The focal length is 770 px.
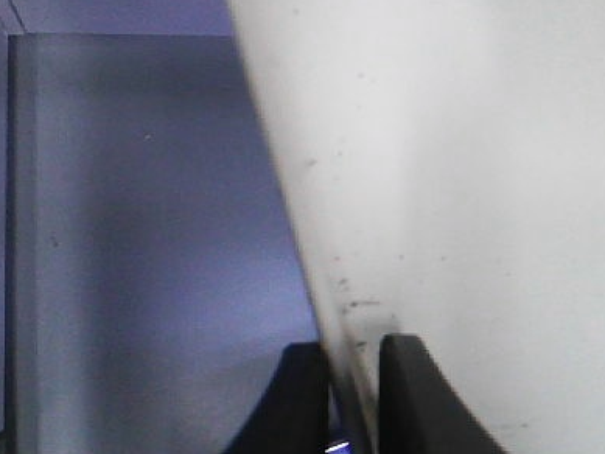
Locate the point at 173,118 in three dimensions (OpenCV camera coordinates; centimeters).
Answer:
(-16.6, -14.0, 100.0)

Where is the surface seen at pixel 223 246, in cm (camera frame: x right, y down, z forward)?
(-10.0, 2.5, 98.2)

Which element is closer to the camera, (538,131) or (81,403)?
(538,131)

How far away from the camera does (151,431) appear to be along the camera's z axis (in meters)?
0.978

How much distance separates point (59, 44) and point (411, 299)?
95.8 cm

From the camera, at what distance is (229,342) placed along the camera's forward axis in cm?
98.1

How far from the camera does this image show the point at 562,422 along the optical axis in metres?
0.140

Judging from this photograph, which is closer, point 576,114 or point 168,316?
point 576,114

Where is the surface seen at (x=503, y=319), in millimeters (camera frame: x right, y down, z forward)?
(36, 17, 138)

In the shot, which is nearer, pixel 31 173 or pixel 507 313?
pixel 507 313

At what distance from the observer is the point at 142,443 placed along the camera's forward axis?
3.204ft

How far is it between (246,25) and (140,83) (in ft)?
2.971

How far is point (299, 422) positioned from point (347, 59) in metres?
0.068

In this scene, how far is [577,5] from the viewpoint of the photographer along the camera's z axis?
0.142 meters

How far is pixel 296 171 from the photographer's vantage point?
133mm

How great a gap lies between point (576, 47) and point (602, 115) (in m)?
0.014

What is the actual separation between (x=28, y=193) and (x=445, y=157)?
3.022ft

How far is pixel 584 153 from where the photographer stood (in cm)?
14.1

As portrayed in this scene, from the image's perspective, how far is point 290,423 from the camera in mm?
90

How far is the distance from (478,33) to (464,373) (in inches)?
2.44

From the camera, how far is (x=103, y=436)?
97.4cm
